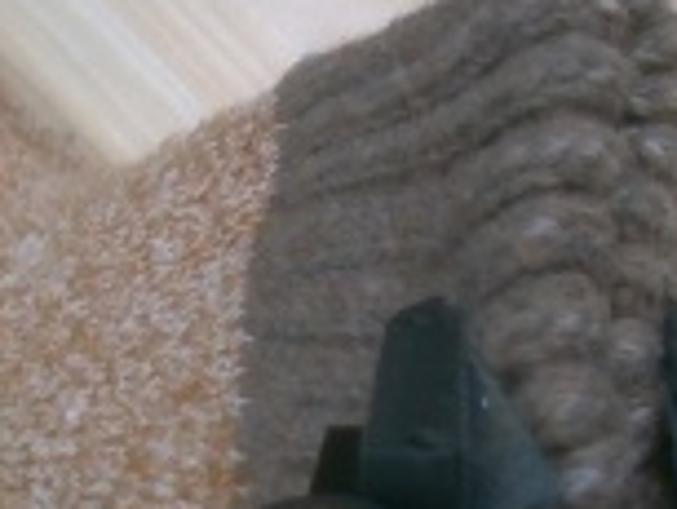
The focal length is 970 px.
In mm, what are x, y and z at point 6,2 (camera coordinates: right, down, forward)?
(-84, -65, 265)

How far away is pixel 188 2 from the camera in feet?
0.819

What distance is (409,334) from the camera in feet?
0.307

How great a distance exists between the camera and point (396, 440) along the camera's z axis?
0.245 ft

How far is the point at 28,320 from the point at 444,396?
0.128 metres

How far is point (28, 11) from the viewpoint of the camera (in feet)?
0.857

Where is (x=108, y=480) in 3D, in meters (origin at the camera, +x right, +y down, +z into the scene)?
(-0.039, 0.039, 0.171)

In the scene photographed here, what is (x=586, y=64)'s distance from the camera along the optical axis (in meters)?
0.099

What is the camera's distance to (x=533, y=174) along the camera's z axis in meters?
0.097

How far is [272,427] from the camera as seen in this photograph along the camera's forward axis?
6.24 inches

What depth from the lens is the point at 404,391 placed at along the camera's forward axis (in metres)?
0.083

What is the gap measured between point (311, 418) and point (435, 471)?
0.254 feet

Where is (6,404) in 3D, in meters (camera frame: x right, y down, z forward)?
(-0.060, 0.028, 0.183)

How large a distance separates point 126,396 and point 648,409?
0.113 m

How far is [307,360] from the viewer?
154 millimetres
